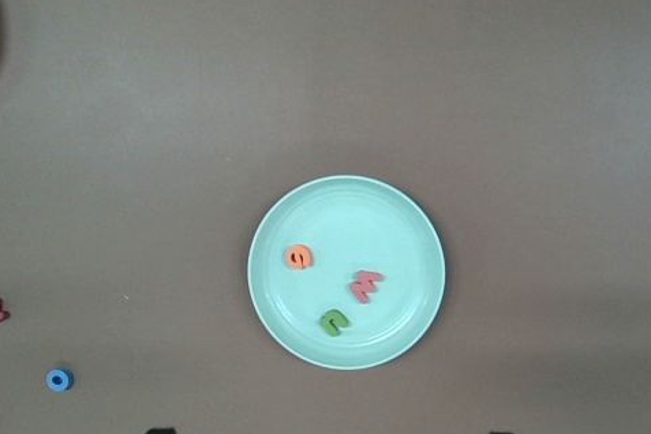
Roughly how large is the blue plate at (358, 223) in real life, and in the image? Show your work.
Real size ≈ 19.7 cm
Edge pixels: (249, 272), (444, 272)
Apparent size = 444 - 249 = 195 px
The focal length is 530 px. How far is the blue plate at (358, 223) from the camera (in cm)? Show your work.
Distance from the camera = focal length · real size / apparent size = 530 · 19.7 / 195 = 53.5 cm
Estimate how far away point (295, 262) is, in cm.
54.8
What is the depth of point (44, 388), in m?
0.59
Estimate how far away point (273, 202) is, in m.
0.55
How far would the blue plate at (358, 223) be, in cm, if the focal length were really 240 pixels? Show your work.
Distance from the camera = focal length · real size / apparent size = 240 · 19.7 / 195 = 24.2 cm
